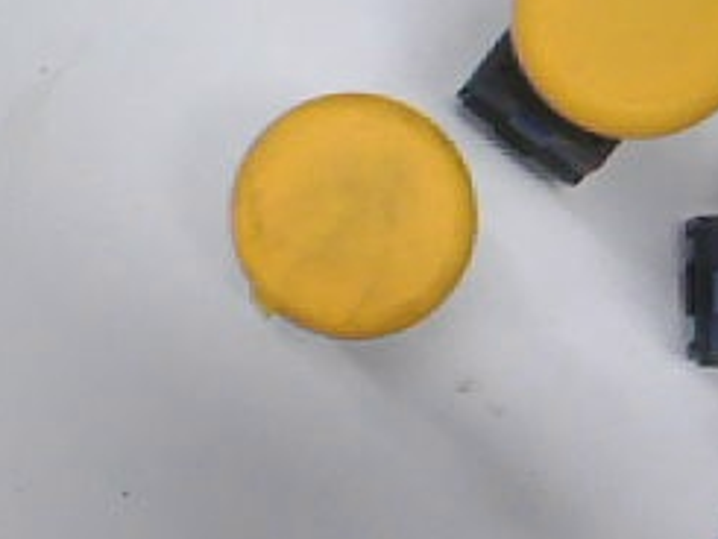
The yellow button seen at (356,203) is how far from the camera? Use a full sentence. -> The distance from the camera to the yellow button seen at (356,203) comes out to 21.9 centimetres.
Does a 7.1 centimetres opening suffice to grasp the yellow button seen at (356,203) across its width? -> Yes.
